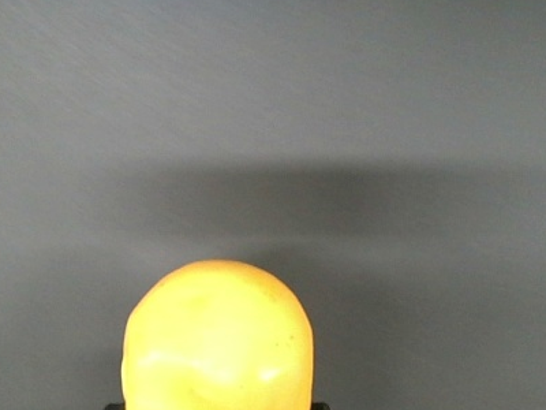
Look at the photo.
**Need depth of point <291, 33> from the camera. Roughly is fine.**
8 inches.

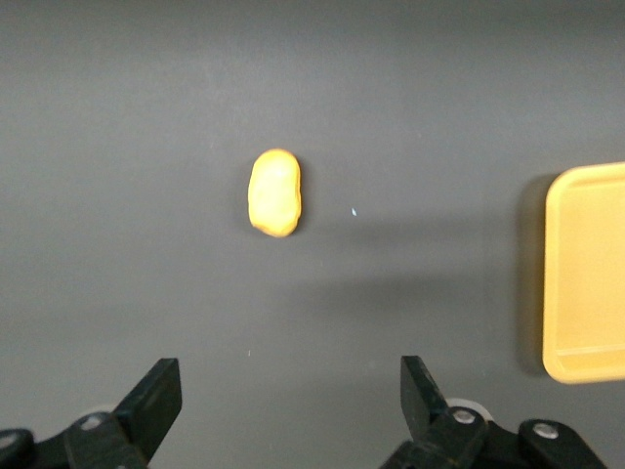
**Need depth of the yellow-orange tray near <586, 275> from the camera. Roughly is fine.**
18 inches.

